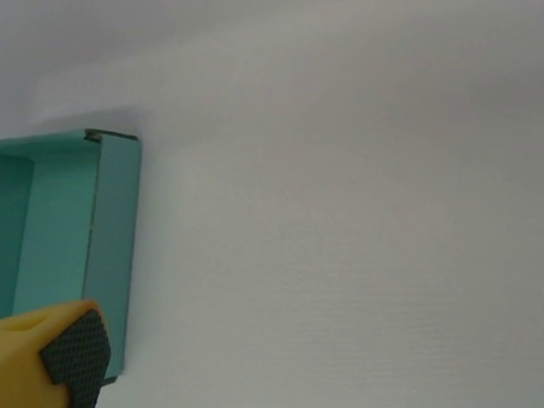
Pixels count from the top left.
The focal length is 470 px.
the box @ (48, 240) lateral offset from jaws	194 mm to the left
